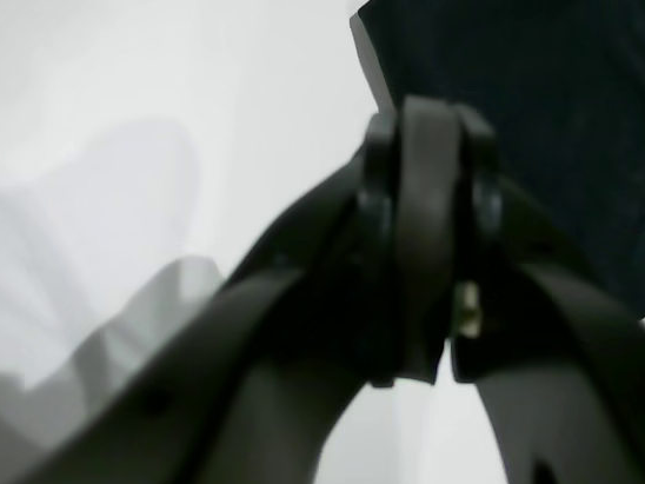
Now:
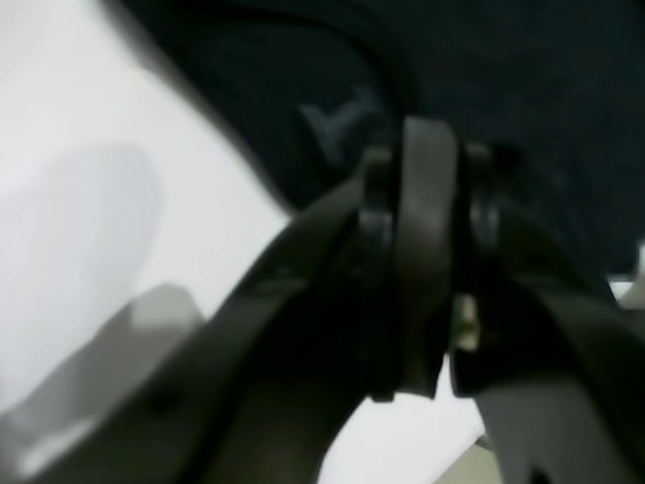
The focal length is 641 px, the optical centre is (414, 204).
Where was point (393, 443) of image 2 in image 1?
[448, 453]
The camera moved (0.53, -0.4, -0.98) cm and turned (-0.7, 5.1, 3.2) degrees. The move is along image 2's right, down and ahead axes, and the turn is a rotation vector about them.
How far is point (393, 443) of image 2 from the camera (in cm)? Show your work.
Match in image 1: (448, 453)
Lens distortion: small
Corrected for the turn = (448, 453) rotated by (0.7, -5.1, -3.2) degrees = (404, 443)
Disparity in x = 404 - 393 = 11 px
Pixels from centre = 404 - 414 = -10 px
Depth = (focal length × move right - pixels from centre × move ahead) / disparity = (641 × 0.53 - (-10) × (-0.98)) / 11 = (339.73 - 9.8) / 11 = 329.93 / 11 = 30.0 cm
